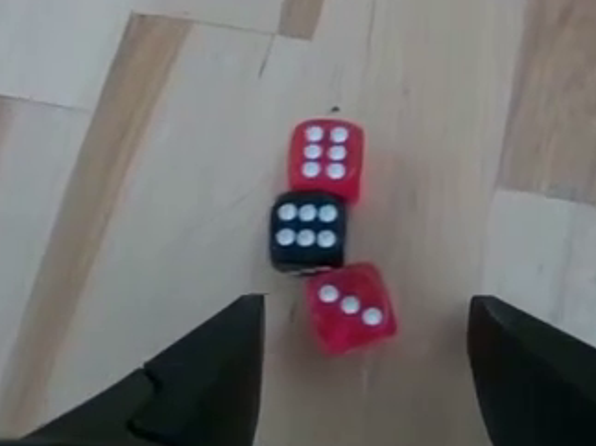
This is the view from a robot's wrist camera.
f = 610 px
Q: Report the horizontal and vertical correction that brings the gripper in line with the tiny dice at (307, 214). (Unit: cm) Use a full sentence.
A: The in-plane displacement between the gripper axis and the tiny dice at (307, 214) amounts to 1.2 cm left and 1.8 cm up.
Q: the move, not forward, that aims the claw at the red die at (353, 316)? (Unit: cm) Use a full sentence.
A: To line the gripper up with the red die at (353, 316), it should move 0.4 cm left and 0.3 cm up.
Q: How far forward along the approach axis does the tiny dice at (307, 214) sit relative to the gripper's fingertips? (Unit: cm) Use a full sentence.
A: Projected onto the approach axis, the distance from the fingertips to the tiny dice at (307, 214) comes to 0.6 cm.
